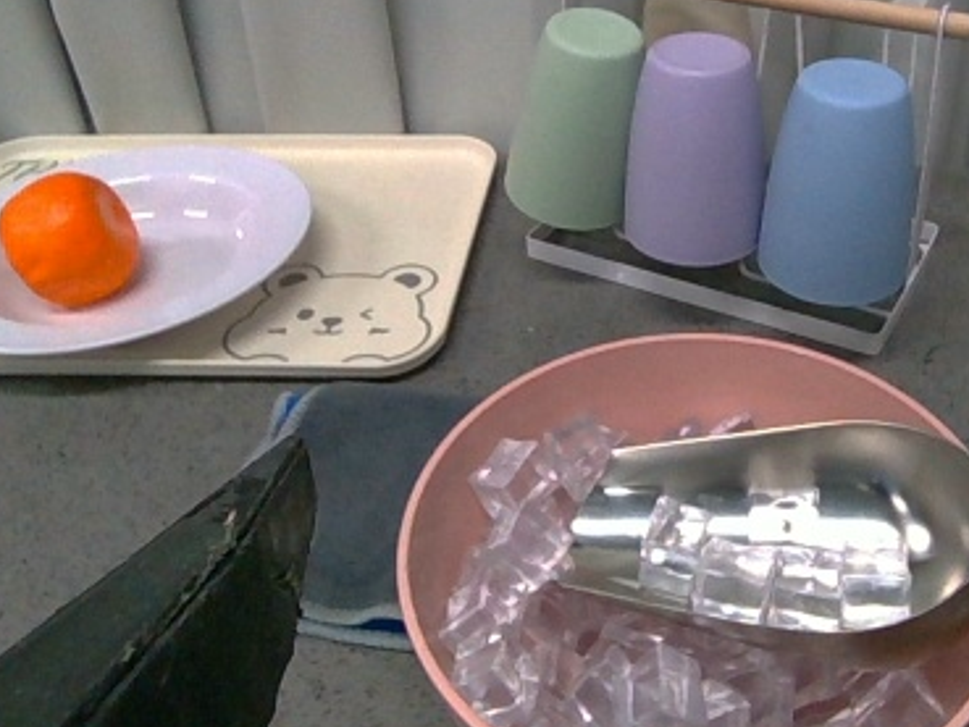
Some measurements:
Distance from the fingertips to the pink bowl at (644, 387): 33.0 centimetres.
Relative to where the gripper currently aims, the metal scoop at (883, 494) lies 7.4 centimetres right and 18.2 centimetres down.
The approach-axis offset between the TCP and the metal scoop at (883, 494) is 18.3 centimetres.
